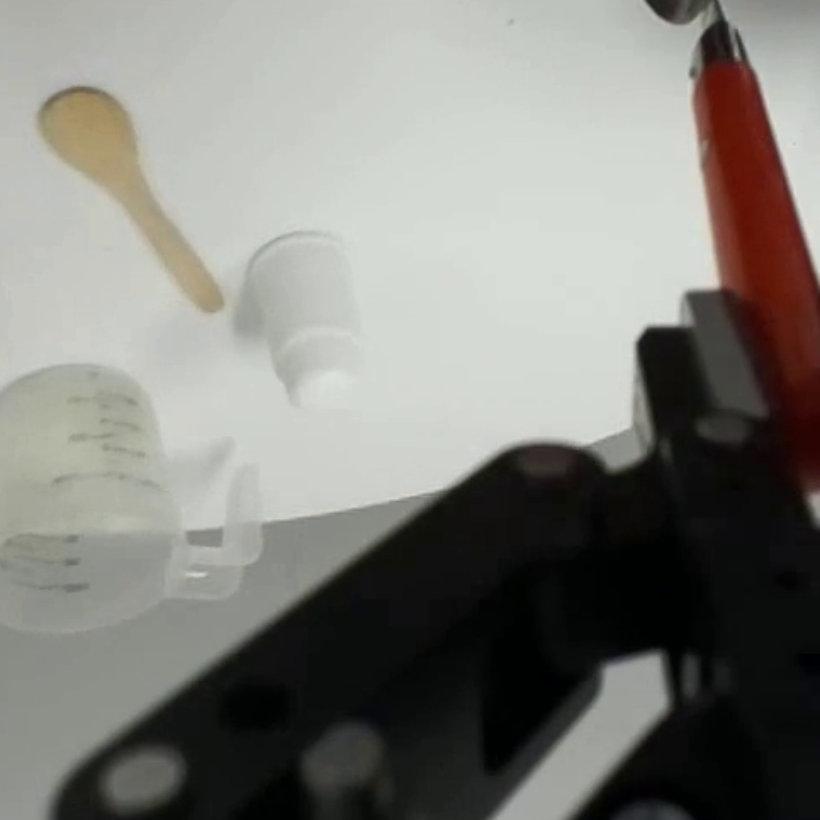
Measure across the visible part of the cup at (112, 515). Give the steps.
True span ~ 10.0 cm
Edges: (82, 630), (145, 394)
Span in the image = sqrt((145 - 82)**2 + (630 - 394)**2) = 244 px
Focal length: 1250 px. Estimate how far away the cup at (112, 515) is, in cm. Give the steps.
Distance from the camera = focal length * true span / span in the image = 1250 * 10.0 / 244 = 51.2 cm
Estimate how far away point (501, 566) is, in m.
0.107
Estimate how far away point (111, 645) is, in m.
0.778
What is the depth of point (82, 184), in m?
0.473
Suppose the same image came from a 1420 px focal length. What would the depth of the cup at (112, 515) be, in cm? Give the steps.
Distance from the camera = focal length * true span / span in the image = 1420 * 10.0 / 244 = 58.2 cm
